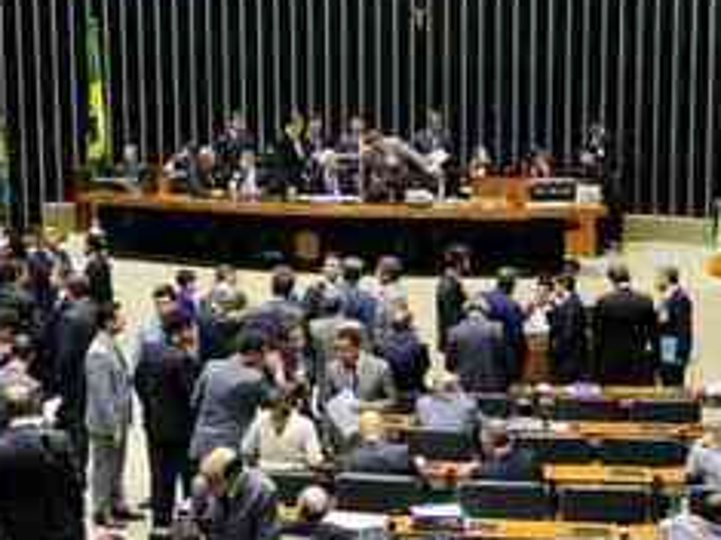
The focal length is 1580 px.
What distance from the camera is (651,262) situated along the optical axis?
1792 centimetres

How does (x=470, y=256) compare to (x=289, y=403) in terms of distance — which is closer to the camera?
(x=289, y=403)

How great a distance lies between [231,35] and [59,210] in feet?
10.7

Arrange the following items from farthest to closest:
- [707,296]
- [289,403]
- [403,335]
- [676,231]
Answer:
[676,231]
[707,296]
[403,335]
[289,403]

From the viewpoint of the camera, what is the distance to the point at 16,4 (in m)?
20.9

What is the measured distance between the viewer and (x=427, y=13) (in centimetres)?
2042

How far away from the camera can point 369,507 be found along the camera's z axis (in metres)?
7.86

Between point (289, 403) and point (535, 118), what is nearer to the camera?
point (289, 403)

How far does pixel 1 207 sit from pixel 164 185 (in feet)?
8.23

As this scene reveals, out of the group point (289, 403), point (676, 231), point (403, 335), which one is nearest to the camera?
point (289, 403)

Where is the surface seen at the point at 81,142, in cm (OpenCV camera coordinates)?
(-375, -171, 2121)

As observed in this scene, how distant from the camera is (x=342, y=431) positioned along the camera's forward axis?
29.4 feet

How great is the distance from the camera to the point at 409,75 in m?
20.6

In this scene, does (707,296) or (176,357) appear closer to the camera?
(176,357)

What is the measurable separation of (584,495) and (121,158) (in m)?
14.3

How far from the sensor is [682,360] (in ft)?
39.0

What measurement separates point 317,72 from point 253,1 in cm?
127

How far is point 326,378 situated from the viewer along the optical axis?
9956mm

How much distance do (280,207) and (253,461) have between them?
972cm

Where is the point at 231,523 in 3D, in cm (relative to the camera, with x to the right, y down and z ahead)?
(-57, 111, 693)

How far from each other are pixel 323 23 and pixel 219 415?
1293 cm

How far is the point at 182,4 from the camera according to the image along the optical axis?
2102 centimetres

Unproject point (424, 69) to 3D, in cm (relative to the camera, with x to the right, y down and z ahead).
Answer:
(84, -262, 2057)
